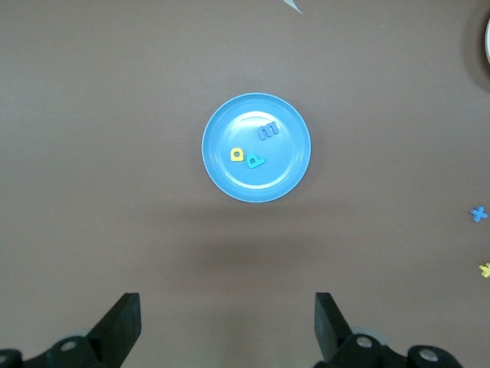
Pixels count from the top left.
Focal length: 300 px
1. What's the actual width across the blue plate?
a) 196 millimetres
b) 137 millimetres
a
